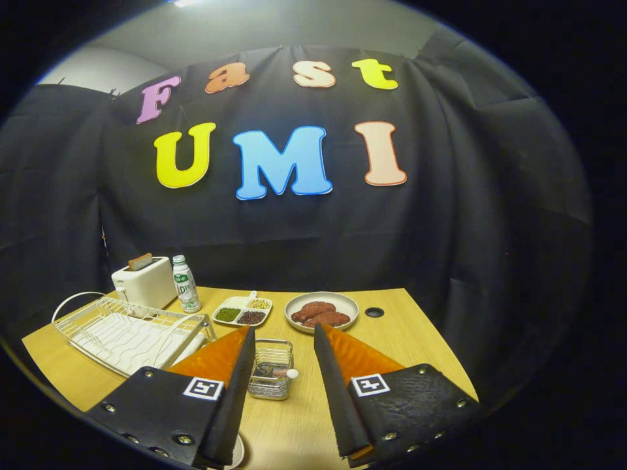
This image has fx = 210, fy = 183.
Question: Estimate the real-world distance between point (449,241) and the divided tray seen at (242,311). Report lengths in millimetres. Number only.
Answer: 813

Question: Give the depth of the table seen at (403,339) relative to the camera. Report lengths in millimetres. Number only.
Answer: 421

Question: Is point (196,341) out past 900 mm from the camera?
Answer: no

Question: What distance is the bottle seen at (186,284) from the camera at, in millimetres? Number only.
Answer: 518

